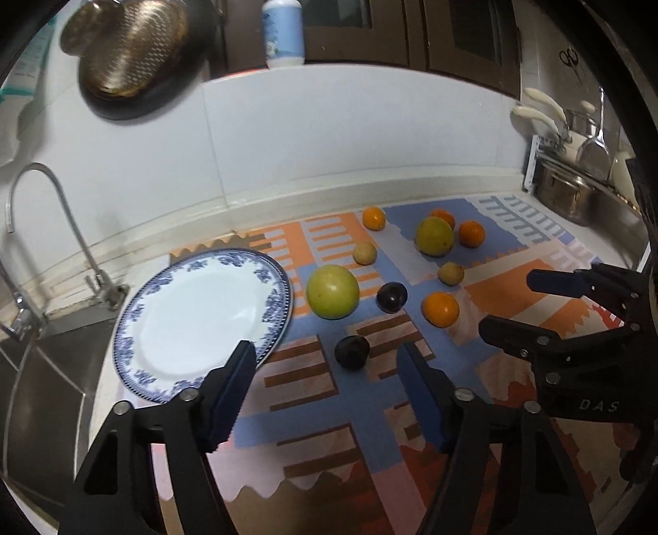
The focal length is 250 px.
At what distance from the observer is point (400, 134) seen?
373mm

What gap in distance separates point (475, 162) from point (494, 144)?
78mm

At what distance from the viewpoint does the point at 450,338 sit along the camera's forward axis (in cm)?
20.7

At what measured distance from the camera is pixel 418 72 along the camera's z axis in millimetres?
302

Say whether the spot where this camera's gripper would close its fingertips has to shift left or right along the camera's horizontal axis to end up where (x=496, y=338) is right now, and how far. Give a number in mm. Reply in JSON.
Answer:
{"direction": "right", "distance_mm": 98}

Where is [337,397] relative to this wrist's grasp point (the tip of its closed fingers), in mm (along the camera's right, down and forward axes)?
(9, 54, 46)

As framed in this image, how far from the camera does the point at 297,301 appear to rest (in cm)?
25.9

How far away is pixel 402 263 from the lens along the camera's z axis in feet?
0.969

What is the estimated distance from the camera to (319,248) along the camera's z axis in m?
0.330

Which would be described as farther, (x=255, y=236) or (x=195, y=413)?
(x=255, y=236)

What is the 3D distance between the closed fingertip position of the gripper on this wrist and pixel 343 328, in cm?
9.9

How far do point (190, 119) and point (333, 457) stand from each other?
421 millimetres

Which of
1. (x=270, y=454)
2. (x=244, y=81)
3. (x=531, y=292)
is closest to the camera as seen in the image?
(x=270, y=454)

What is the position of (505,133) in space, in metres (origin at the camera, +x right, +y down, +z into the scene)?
(0.421, -0.343, 0.410)

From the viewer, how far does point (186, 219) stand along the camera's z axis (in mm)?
355

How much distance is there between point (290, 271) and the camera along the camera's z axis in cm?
29.8

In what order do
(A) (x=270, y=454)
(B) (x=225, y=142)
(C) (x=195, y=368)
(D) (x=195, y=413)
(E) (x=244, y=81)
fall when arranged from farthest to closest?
(B) (x=225, y=142)
(E) (x=244, y=81)
(C) (x=195, y=368)
(A) (x=270, y=454)
(D) (x=195, y=413)

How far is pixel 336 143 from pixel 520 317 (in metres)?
0.353

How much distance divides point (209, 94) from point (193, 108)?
30mm

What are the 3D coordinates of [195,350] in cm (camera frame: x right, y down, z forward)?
(-12.5, 6.8, 21.4)

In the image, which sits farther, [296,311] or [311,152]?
[311,152]

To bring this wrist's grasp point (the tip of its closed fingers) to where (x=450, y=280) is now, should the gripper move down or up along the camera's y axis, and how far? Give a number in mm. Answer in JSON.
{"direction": "up", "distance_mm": 34}

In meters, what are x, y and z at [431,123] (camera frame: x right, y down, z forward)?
(0.193, -0.286, 0.370)

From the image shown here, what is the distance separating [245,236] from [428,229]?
25.6cm

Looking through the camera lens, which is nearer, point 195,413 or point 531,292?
point 195,413

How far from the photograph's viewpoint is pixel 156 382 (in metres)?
0.177

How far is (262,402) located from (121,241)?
0.381 metres
